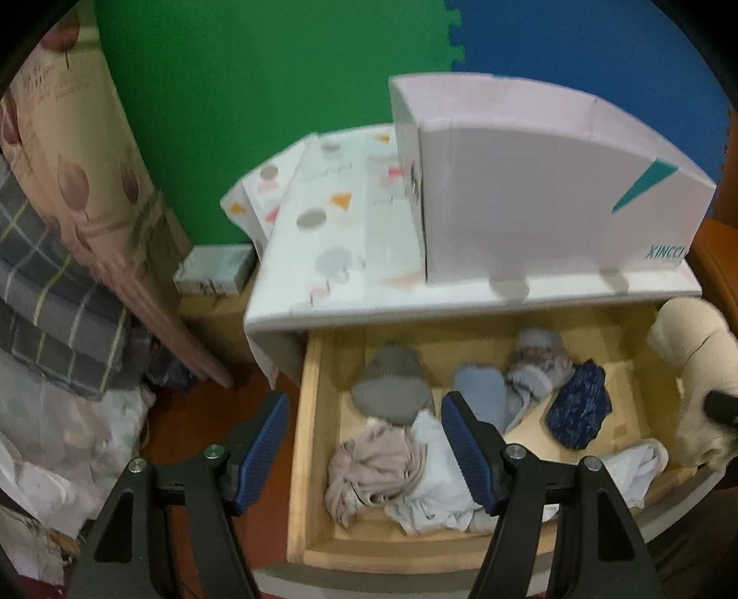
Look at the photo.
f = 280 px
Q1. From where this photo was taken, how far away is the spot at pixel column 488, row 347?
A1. 0.311 meters

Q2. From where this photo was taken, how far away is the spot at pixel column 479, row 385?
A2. 0.244 meters

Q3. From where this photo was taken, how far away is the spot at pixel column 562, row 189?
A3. 0.124 meters

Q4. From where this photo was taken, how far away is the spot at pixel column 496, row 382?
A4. 0.241 meters

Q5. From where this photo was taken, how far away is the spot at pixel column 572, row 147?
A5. 0.101 meters

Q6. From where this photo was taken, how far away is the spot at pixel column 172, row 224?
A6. 0.527 meters

